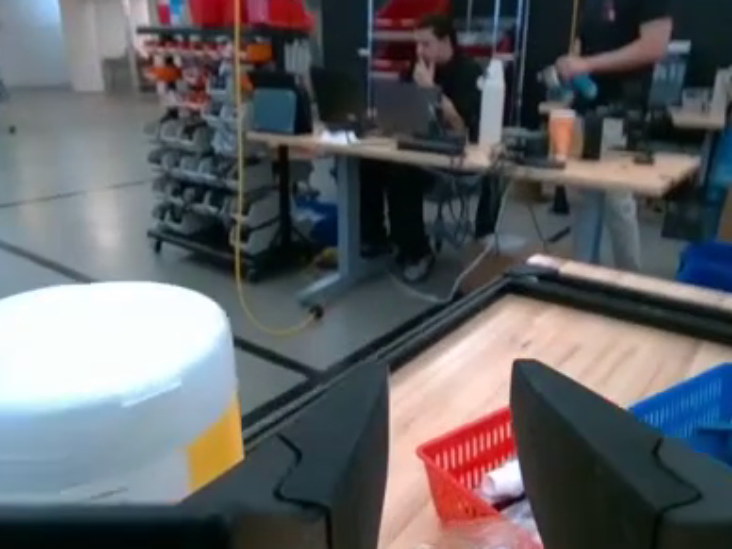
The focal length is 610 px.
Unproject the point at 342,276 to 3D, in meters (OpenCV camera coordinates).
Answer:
(-0.114, 0.010, 3.076)

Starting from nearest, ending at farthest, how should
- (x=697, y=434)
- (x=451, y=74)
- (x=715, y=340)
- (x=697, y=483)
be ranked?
(x=697, y=483) < (x=697, y=434) < (x=715, y=340) < (x=451, y=74)

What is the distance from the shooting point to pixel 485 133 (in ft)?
8.132

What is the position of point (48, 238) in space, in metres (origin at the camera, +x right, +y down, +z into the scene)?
(-1.913, -0.215, 3.774)

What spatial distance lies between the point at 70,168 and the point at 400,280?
3.418 m

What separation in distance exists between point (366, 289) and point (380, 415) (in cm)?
297.2

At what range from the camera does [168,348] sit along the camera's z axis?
207 millimetres

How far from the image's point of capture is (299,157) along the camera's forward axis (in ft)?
10.728

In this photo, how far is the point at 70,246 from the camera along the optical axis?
142.90 inches

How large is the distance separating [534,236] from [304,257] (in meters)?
1.245

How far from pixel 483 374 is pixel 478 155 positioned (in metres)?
1.759

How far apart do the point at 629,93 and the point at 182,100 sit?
210.5cm

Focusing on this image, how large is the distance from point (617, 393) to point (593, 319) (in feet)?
0.550

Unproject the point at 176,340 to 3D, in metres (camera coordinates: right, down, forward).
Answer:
(-0.065, 0.023, 0.213)

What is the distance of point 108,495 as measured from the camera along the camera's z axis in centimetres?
19.2

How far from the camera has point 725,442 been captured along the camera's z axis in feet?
1.577

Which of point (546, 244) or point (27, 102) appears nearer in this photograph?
point (546, 244)

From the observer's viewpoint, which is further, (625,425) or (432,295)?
(432,295)

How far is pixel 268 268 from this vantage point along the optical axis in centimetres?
322.2

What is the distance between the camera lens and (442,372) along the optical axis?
611 mm

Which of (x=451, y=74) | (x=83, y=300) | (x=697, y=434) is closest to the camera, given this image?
(x=83, y=300)

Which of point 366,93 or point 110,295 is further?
point 366,93

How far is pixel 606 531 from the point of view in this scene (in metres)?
0.067
